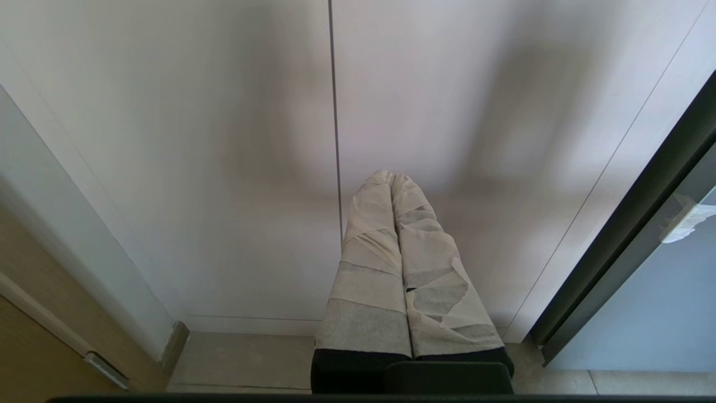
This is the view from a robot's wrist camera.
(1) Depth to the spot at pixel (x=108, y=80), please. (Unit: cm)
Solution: 51.1 cm
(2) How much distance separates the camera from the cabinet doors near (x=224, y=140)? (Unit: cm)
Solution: 58.5 cm
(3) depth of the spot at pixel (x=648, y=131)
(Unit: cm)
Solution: 57.1 cm
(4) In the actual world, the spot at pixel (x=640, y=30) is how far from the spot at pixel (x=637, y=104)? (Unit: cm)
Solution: 11.9 cm
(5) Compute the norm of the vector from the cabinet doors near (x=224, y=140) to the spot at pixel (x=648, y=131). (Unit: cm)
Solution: 67.0 cm
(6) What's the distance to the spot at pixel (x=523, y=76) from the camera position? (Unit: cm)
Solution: 50.9 cm
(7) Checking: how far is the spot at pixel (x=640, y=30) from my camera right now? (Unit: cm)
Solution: 46.5 cm
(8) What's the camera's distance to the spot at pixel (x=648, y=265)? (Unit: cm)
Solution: 68.0 cm
